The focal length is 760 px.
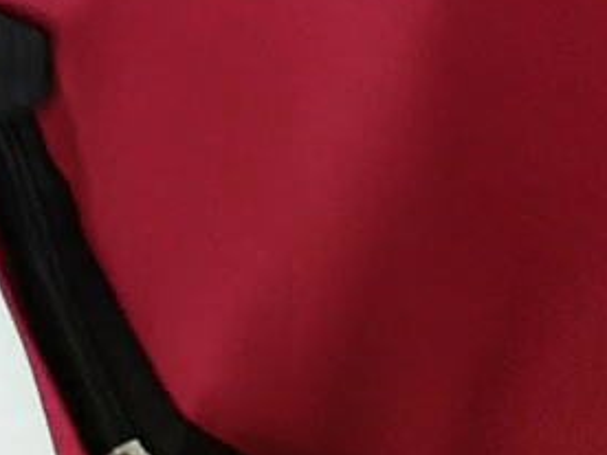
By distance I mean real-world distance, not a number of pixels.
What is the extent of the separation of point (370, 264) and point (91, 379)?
0.051 metres

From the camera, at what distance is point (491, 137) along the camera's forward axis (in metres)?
0.114

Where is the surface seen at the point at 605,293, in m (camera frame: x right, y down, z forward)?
(0.046, 0.011, 0.110)

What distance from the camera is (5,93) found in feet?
0.445

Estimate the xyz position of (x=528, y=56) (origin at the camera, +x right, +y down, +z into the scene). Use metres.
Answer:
(0.035, -0.025, 0.111)

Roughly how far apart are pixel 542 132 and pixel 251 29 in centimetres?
5.1

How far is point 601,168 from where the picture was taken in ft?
0.362

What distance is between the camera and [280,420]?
0.391 feet

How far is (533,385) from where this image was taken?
11.3 cm

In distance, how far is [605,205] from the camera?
11.0 cm

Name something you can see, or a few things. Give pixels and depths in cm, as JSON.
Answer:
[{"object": "student bag", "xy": [509, 23], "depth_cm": 11.2}]

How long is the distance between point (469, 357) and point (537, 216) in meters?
0.024

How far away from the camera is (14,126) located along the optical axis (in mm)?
138

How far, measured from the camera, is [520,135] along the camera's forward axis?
0.371ft
